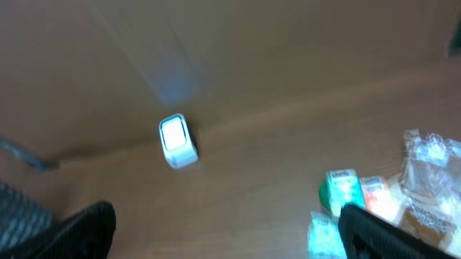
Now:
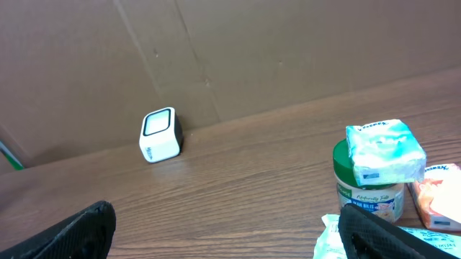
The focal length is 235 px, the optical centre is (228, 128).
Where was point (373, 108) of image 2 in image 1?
[342, 118]
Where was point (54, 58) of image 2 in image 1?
[60, 85]
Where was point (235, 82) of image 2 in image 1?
[233, 93]
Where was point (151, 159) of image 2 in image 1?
[176, 166]
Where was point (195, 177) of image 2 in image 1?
[218, 184]
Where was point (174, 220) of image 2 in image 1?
[214, 223]
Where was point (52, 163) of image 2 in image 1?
[75, 164]
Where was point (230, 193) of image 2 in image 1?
[248, 200]
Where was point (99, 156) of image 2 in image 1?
[121, 157]
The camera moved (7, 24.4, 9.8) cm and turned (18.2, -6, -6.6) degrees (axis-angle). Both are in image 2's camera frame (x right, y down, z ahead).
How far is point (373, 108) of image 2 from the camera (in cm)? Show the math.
Same point in image 1: (342, 118)
Lens distortion: small
Without the rotation = (342, 118) rotated by (-18.2, 6, 6.6) degrees = (377, 213)
Parallax in y = 213 - 108 = 105 px
Pixels from centre = 213 - 128 = 85 px
Depth = (focal length * move down - pixels from centre * move ahead) / parallax = (235 * 24.4 - 85 * 9.8) / 105 = (5734 - 833) / 105 = 4901 / 105 = 46.7 cm
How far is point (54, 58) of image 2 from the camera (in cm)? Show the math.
Same point in image 1: (60, 85)
Lens distortion: small
Without the rotation = (60, 85) rotated by (-18.2, 6, 6.6) degrees = (99, 144)
Parallax in y = 144 - 58 = 86 px
Pixels from centre = 144 - 128 = 16 px
Depth = (focal length * move down - pixels from centre * move ahead) / parallax = (235 * 24.4 - 16 * 9.8) / 86 = (5734 - 156.8) / 86 = 5577.2 / 86 = 64.9 cm
